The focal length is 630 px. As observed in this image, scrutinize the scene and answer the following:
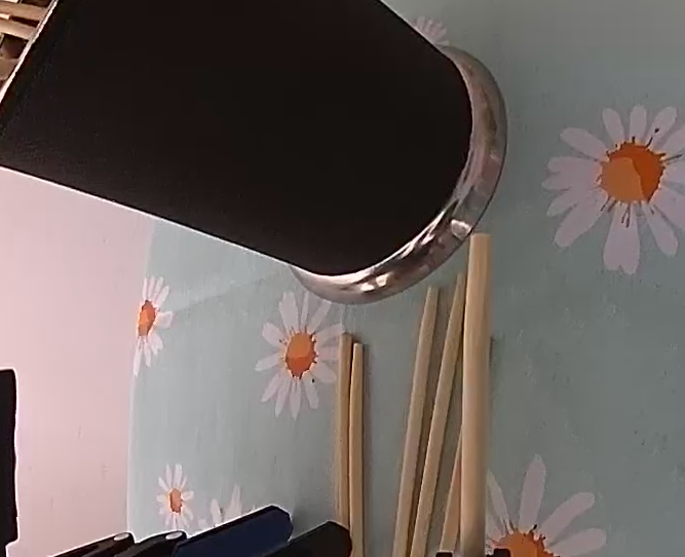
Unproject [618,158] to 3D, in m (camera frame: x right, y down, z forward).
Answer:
(0.089, -0.043, 0.194)

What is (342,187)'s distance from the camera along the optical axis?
20.3 cm

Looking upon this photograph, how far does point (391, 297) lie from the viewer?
0.24 metres

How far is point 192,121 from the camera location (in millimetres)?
164

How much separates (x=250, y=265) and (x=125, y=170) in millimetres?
148

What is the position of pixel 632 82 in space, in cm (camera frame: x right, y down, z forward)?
(9.6, -7.3, 19.9)

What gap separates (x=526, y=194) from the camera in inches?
8.50

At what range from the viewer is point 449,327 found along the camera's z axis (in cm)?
21.9

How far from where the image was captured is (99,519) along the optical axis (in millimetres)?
1372

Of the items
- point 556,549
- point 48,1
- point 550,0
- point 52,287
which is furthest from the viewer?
point 52,287

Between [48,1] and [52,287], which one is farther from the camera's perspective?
[52,287]

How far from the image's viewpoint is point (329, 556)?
20.6 centimetres

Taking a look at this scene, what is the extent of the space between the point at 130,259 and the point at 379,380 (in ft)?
4.81

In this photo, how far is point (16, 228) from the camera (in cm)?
136.1

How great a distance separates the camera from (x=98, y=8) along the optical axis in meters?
0.13

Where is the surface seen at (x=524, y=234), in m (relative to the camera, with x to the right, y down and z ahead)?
(0.062, -0.016, 0.212)

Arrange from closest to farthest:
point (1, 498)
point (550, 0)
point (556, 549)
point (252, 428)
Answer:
point (1, 498), point (556, 549), point (550, 0), point (252, 428)

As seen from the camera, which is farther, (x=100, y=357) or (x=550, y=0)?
(x=100, y=357)

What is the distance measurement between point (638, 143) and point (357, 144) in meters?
0.09

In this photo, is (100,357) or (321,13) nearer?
(321,13)

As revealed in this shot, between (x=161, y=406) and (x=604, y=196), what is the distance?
25.9 cm

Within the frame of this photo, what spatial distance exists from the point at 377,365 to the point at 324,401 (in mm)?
31

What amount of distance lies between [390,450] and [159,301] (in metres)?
0.20
